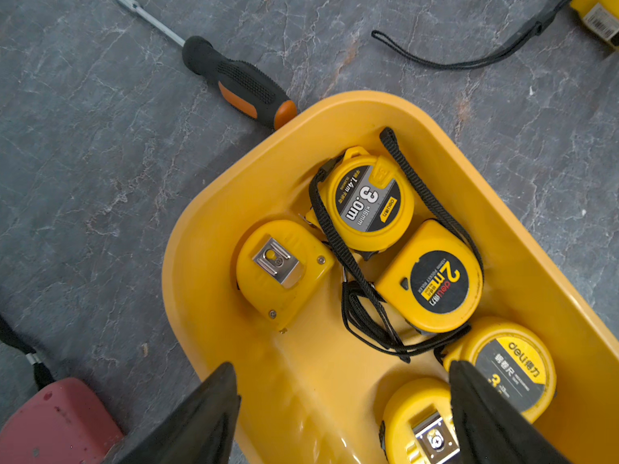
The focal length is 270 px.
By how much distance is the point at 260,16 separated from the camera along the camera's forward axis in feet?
0.753

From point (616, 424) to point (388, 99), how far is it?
0.195 meters

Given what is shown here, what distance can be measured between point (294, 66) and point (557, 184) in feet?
0.718

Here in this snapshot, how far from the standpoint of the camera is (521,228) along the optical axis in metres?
0.119

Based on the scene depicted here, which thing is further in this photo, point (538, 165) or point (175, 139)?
point (175, 139)

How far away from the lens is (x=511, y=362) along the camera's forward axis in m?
0.145

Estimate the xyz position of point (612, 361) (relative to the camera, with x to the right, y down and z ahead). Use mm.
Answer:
(140, 56, 110)

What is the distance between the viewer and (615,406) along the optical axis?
12.0 cm

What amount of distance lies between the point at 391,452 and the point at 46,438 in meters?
0.211

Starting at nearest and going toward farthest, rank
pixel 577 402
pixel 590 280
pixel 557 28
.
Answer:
pixel 577 402
pixel 590 280
pixel 557 28

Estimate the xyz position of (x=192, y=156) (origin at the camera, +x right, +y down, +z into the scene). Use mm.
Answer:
(-89, -56, 222)

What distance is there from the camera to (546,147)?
18.3 centimetres

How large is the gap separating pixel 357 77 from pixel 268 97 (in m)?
0.077

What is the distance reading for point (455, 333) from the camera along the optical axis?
0.531ft

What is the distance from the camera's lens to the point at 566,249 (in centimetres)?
17.3

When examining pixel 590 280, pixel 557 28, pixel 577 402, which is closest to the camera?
pixel 577 402

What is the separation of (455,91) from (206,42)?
0.194 meters

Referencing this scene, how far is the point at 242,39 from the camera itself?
229 millimetres

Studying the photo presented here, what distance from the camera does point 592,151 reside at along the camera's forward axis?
178 millimetres

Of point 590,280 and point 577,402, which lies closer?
point 577,402

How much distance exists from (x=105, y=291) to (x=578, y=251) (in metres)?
0.345

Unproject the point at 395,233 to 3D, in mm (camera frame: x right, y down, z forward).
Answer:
(53, 1, 158)

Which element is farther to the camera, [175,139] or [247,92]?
[175,139]
